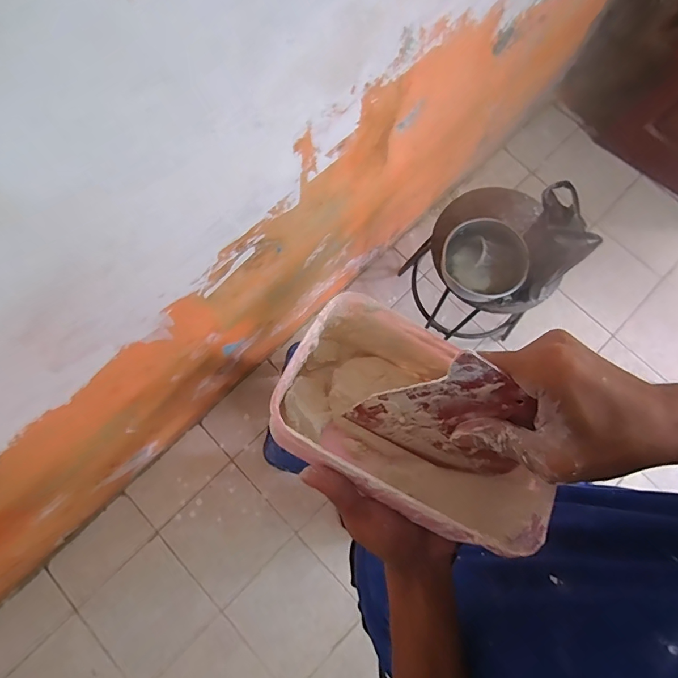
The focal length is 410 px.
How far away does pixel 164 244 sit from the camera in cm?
54.5

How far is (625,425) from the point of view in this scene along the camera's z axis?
0.680 ft

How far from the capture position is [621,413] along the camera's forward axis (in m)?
0.208

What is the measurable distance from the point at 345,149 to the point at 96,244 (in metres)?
0.449

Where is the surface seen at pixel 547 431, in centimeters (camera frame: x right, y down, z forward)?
(11.7, 5.2, 22.9)

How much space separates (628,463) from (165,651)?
1419 millimetres

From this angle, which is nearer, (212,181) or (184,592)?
(212,181)

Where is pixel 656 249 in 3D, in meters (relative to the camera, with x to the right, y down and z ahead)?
(1.200, -0.340, 1.553)

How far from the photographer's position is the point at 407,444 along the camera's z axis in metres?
0.297

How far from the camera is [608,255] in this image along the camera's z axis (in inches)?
60.61

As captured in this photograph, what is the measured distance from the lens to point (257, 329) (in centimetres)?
108.4

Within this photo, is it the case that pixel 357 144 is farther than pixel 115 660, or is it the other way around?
pixel 115 660

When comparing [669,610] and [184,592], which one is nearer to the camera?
[669,610]

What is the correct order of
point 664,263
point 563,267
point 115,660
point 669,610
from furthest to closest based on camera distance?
point 664,263
point 115,660
point 563,267
point 669,610

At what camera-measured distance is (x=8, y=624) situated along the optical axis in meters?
1.180

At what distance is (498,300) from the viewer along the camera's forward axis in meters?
0.927

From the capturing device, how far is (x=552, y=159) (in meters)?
1.571

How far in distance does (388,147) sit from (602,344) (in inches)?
42.73

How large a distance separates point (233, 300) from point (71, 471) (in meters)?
0.543

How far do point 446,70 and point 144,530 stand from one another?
143.9cm

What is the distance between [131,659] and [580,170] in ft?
7.301

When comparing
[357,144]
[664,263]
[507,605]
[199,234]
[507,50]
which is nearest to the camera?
[507,605]

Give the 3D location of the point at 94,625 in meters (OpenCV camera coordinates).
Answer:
(-0.711, 0.834, 1.195)
